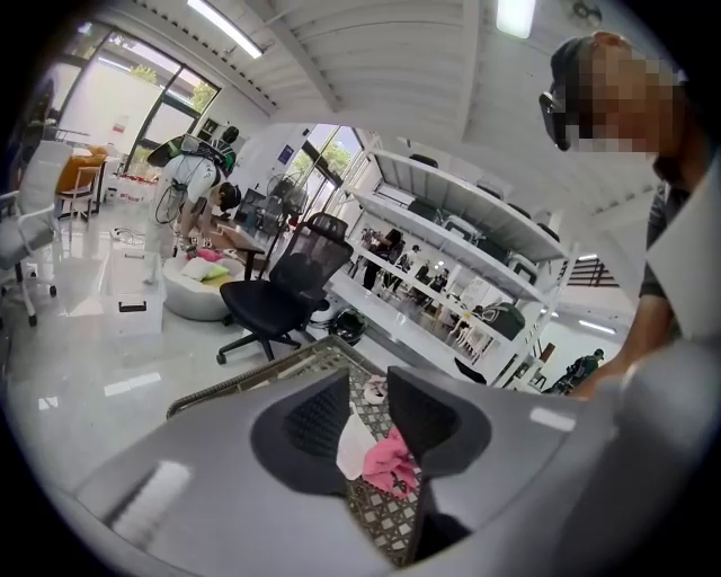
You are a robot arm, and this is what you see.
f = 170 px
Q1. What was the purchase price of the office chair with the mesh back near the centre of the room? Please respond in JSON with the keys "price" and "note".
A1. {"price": null, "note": "The price cannot be determined from the photo."}

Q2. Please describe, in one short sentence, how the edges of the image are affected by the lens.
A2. The corners are blacked out by the circular border of a wide-angle, fisheye-style view.

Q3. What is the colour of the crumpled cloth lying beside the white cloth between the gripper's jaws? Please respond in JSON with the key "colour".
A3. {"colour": "pink"}

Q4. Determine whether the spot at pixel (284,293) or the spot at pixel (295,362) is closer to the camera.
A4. The spot at pixel (295,362), it seems.

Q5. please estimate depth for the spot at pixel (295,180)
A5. That's 4.23 meters.

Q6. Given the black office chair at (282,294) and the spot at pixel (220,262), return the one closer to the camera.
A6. The black office chair at (282,294) is closer to the camera.

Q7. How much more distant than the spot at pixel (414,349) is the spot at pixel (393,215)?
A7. Just about 0.24 meters.

